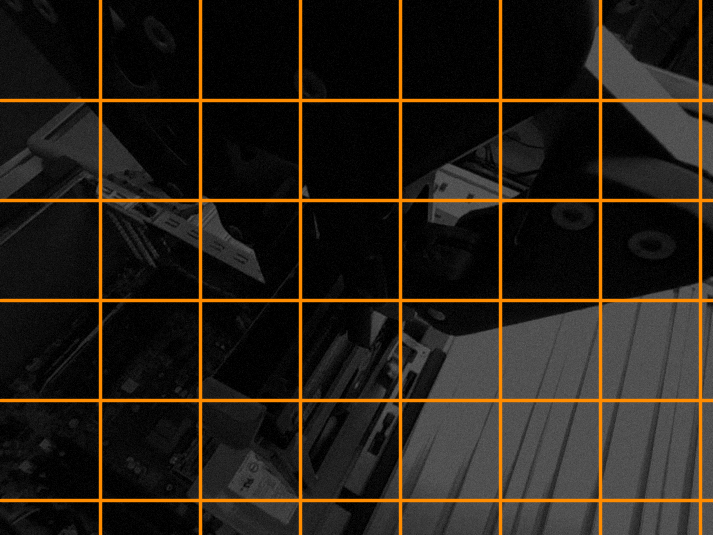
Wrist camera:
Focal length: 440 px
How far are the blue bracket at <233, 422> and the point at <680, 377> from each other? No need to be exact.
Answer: about 21 in
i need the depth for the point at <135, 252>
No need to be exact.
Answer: about 19 in
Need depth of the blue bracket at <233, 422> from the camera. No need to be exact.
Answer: about 5 in
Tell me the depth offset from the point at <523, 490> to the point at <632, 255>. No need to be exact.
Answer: about -13 in
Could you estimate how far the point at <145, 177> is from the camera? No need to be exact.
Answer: about 17 in
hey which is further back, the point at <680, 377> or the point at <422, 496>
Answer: the point at <680, 377>
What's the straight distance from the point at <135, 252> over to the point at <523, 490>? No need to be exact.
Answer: about 18 in
